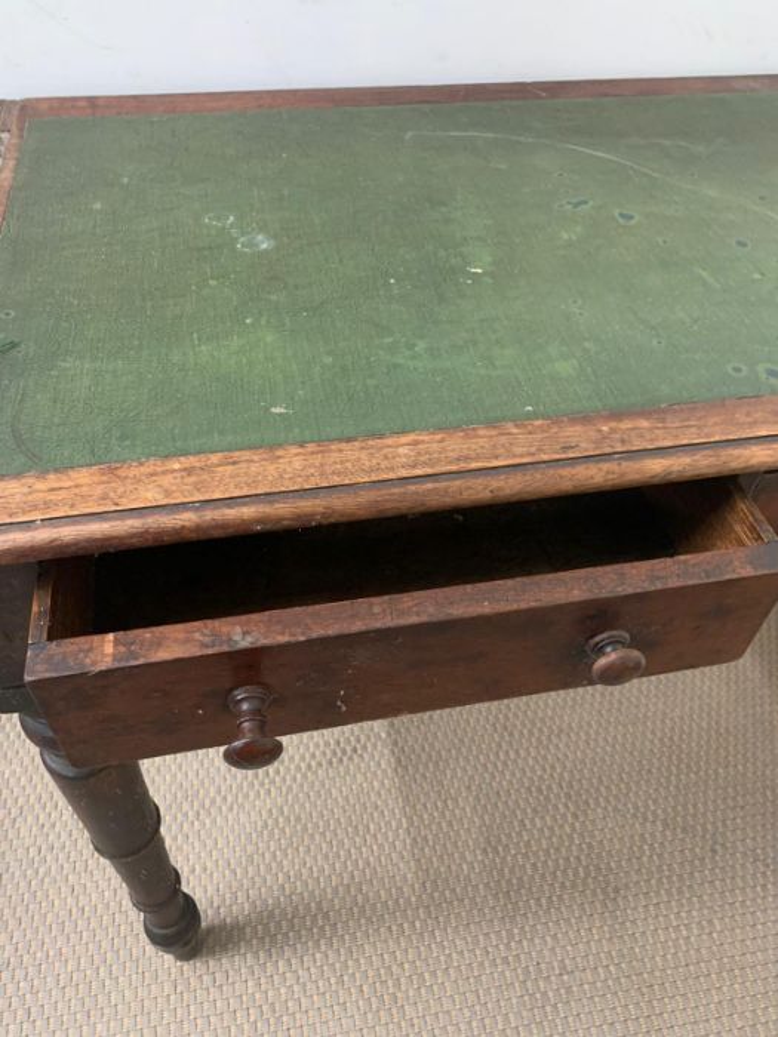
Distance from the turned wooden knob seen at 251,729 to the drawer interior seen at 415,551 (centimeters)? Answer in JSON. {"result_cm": 23.0}
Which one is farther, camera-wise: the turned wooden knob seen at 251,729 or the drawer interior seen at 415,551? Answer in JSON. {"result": "drawer interior"}
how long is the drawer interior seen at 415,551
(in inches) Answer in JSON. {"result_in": 20.9}
